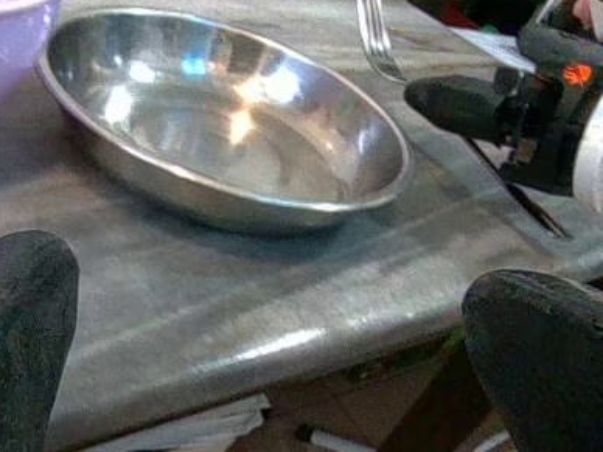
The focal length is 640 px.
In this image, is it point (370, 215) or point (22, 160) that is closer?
point (22, 160)

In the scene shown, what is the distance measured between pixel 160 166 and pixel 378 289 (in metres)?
0.099

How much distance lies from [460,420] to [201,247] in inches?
18.61

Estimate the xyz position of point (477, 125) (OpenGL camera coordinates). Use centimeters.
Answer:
(8.6, 4.9, -32.3)

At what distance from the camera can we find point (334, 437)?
41.87 inches

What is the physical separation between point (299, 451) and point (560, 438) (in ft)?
3.435

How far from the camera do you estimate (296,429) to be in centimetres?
110.1

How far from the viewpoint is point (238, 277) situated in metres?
0.225

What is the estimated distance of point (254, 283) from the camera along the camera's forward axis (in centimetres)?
22.6

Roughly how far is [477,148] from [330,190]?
113 millimetres

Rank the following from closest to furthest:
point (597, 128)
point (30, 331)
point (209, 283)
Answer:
point (30, 331)
point (209, 283)
point (597, 128)

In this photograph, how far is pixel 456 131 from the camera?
338mm

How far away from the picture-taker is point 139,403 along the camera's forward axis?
175mm

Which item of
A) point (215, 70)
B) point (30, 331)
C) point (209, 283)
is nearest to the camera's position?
point (30, 331)

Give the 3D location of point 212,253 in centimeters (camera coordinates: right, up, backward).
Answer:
(-3.3, -1.0, -22.9)

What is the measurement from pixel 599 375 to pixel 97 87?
0.771ft

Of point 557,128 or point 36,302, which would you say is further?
point 557,128

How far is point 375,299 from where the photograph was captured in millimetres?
248

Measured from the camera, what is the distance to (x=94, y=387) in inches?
6.58

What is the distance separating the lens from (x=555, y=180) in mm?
316

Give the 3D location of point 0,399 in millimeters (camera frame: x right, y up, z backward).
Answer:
(-33, -19, -66)

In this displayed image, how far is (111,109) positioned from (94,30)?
3.6cm

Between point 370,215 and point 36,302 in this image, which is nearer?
point 36,302
